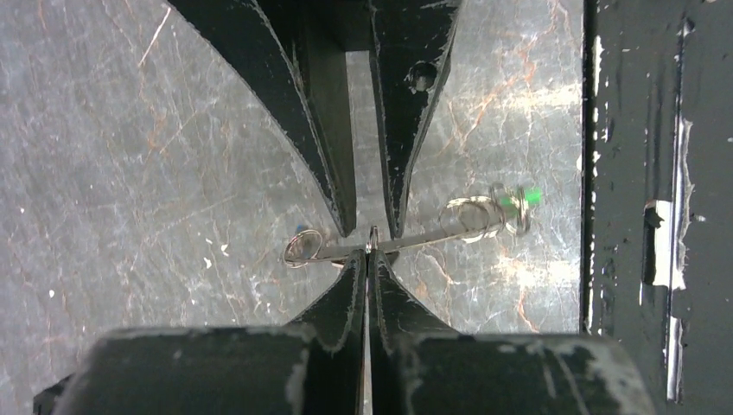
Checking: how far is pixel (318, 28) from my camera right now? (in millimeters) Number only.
119
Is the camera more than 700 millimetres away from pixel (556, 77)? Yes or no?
no
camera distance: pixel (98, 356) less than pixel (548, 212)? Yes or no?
yes
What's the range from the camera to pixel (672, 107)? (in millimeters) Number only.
290
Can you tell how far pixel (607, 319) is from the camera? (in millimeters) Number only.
315
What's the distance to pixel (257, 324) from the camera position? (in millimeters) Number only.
375
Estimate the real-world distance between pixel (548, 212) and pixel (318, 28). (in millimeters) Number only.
264
